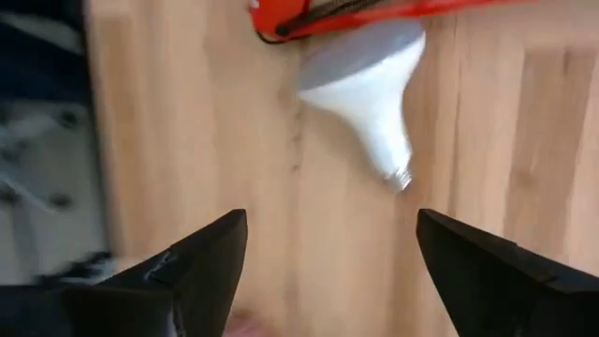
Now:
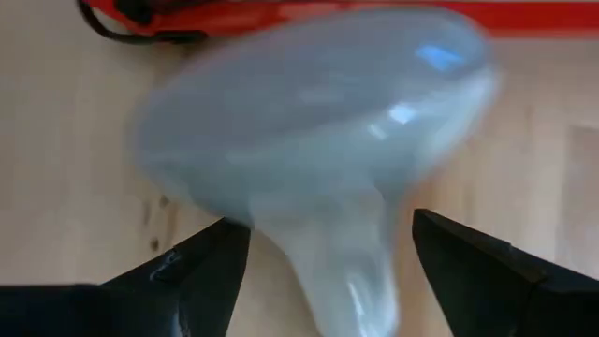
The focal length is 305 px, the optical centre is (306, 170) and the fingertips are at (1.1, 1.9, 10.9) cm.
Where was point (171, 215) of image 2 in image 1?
[300, 124]
